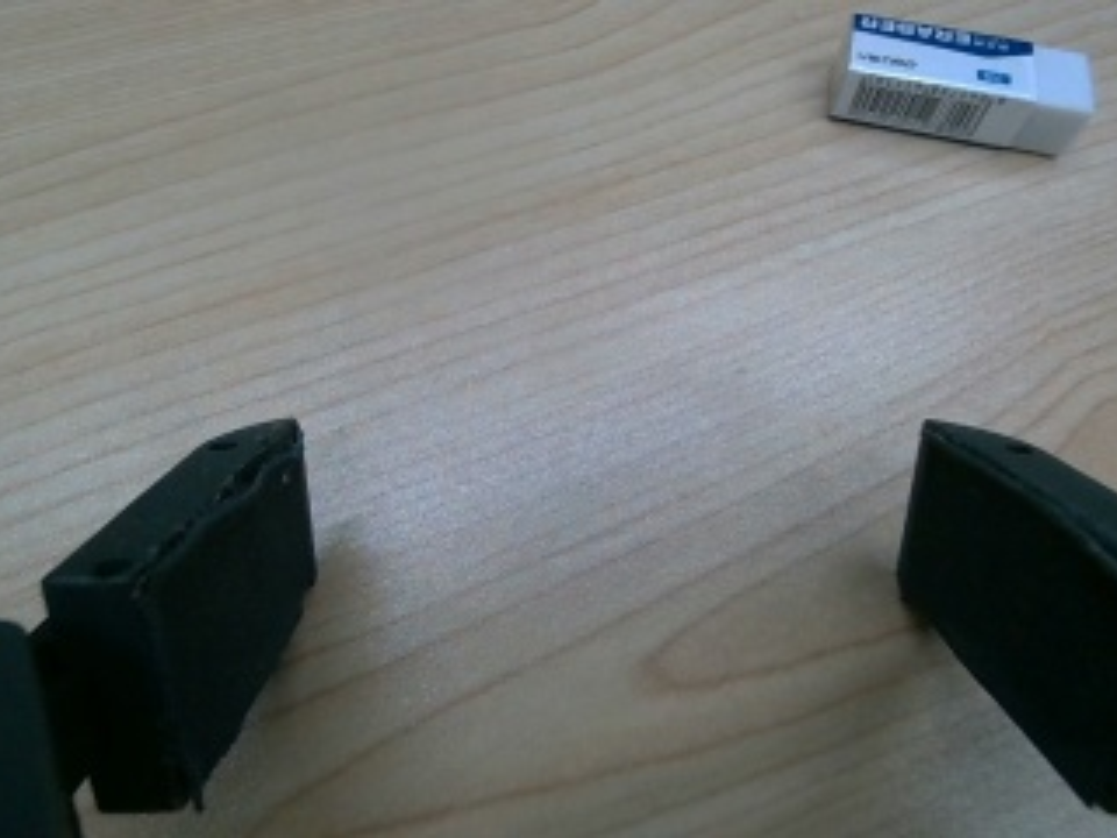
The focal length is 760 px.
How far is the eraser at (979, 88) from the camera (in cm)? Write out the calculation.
Actual span ~ 4.3 cm
Edge pixels: (845, 66), (1093, 108)
Span in the image = sqrt((1093 - 845)**2 + (108 - 66)**2) = 252 px
Distance = focal length * actual span / span in the image = 760 * 4.3 / 252 = 13.0 cm
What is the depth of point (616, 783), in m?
0.091
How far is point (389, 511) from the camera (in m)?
0.107
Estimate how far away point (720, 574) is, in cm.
10.3
